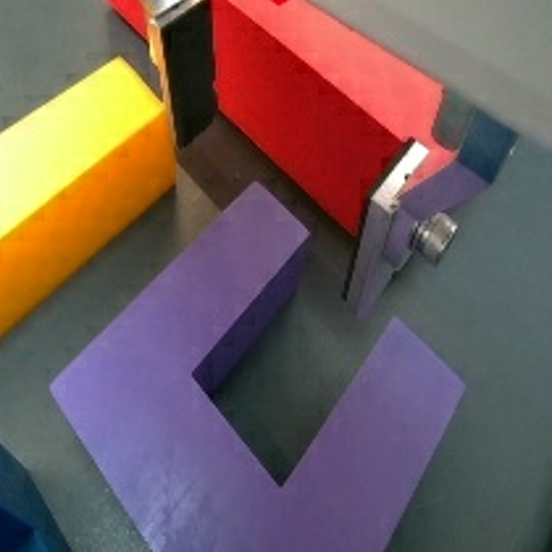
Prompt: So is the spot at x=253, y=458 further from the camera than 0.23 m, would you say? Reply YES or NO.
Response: NO

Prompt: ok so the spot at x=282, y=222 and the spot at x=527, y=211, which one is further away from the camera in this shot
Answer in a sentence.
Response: Between the spot at x=282, y=222 and the spot at x=527, y=211, the more distant from the lens is the spot at x=527, y=211.

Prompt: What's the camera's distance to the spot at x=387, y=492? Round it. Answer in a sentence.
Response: The spot at x=387, y=492 appears at a camera distance of 0.13 m.

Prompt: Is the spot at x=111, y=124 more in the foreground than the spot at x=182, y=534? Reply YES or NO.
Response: NO

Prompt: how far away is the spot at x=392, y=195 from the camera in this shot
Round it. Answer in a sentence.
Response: The range from the camera to the spot at x=392, y=195 is 0.10 m.

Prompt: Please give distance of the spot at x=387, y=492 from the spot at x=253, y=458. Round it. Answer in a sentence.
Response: The spot at x=387, y=492 and the spot at x=253, y=458 are 0.04 m apart.

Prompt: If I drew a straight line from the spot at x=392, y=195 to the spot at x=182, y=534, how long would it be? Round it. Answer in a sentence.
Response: The vector from the spot at x=392, y=195 to the spot at x=182, y=534 has a length of 0.09 m.

